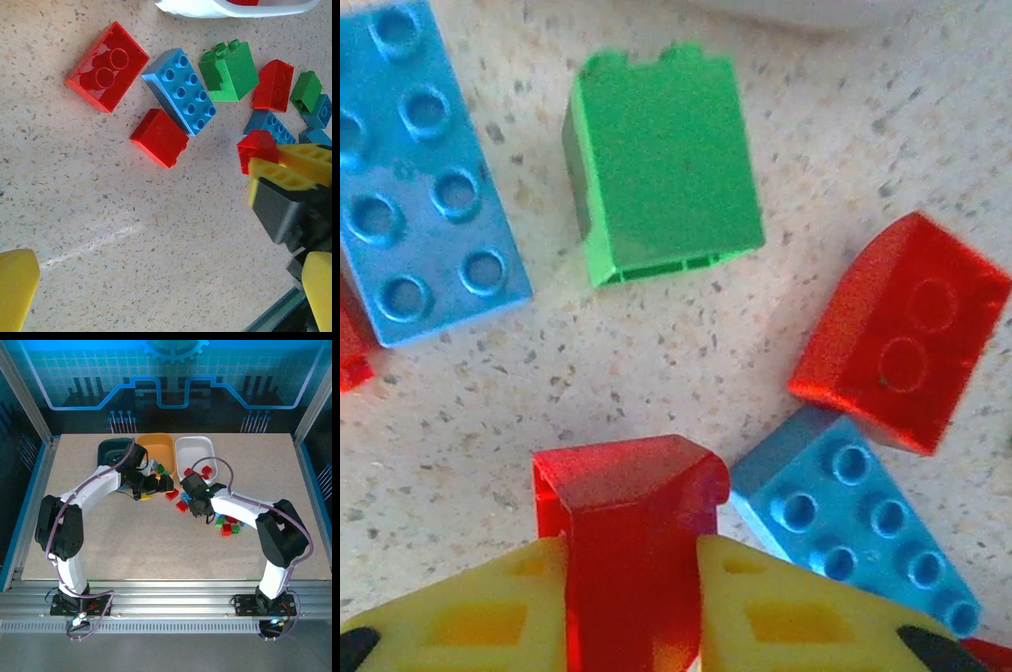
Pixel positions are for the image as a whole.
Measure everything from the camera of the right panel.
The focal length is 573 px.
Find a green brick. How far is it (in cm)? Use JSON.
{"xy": [659, 161], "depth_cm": 10.9}
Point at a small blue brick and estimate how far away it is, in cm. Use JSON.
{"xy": [856, 518], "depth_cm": 13.1}
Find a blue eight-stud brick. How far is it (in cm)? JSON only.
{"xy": [397, 175], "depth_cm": 11.0}
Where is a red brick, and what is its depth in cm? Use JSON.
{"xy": [630, 503], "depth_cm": 7.7}
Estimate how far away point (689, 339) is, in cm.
14.3
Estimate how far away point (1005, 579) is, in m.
0.163
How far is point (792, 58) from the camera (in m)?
0.147
